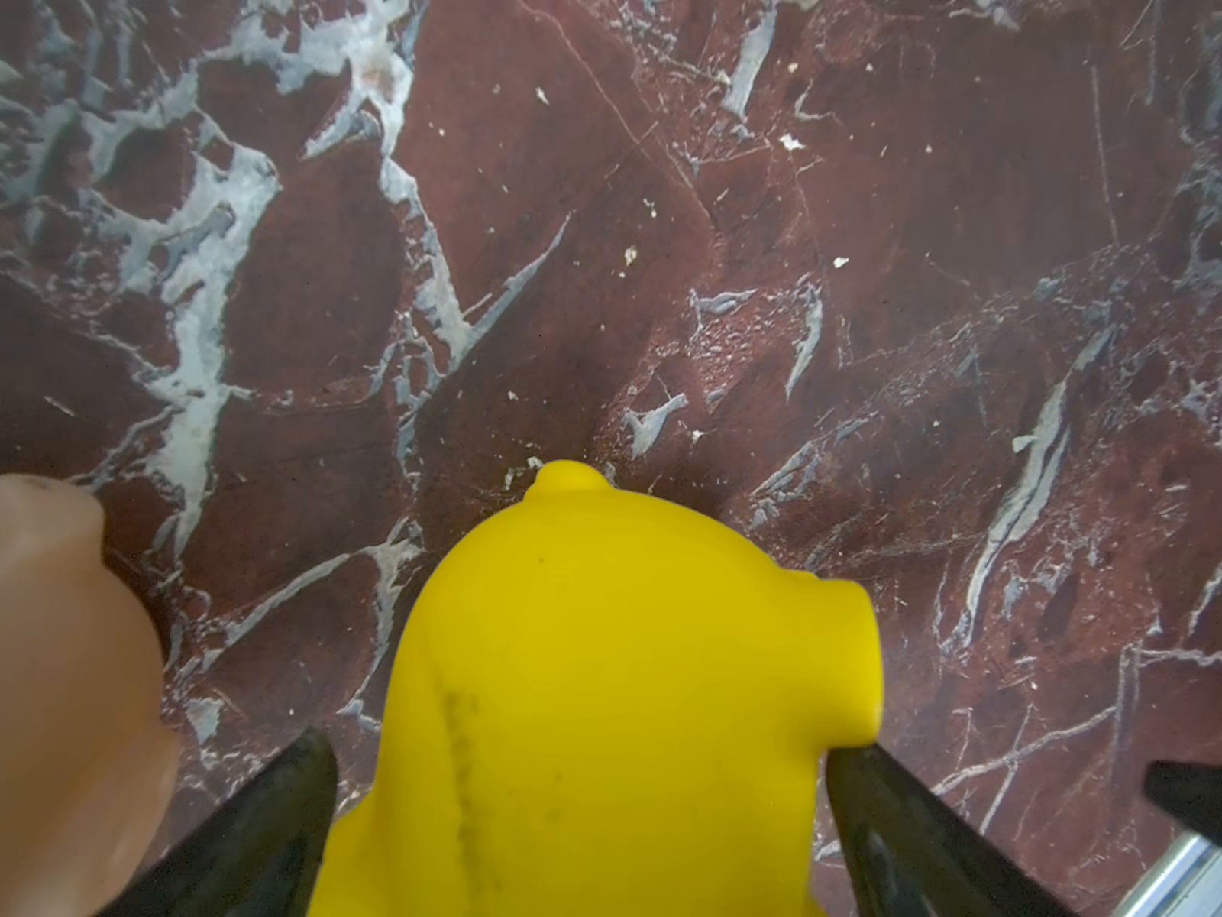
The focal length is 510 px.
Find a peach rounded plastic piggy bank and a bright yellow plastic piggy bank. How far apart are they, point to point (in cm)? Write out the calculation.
Peach rounded plastic piggy bank: pixel (12, 756), depth: about 9.2 cm
Bright yellow plastic piggy bank: pixel (634, 679), depth: about 8.6 cm
Difference in the image plane: about 11.2 cm
Depth difference = 9.2 - 8.6 = 0.6 cm
Distance = sqrt(difference in the image plane^2 + depth difference^2) = sqrt(11.2^2 + 0.6^2) = 11.2 cm
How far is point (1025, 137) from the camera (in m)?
0.185
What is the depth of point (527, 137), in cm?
15.7
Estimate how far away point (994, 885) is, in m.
0.061
